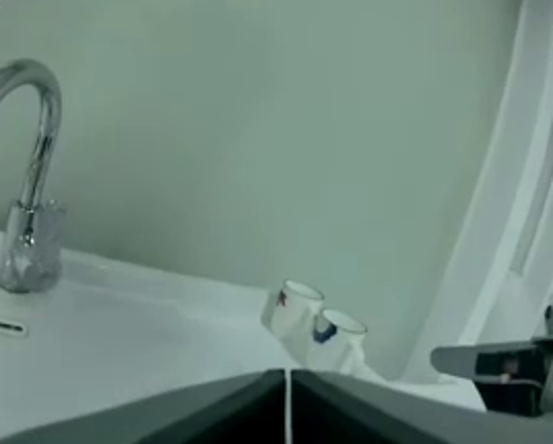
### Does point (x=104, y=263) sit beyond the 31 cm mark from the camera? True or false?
True

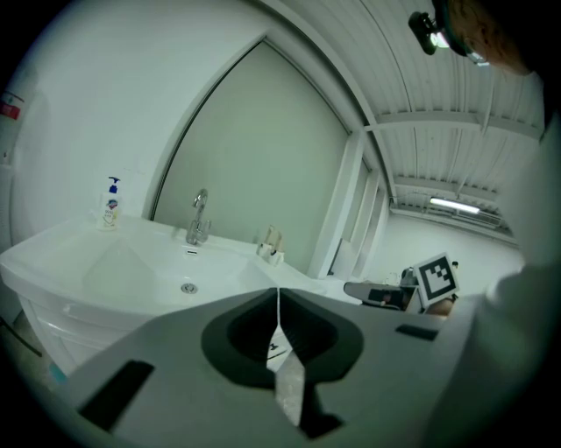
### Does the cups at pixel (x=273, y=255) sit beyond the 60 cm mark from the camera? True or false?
True

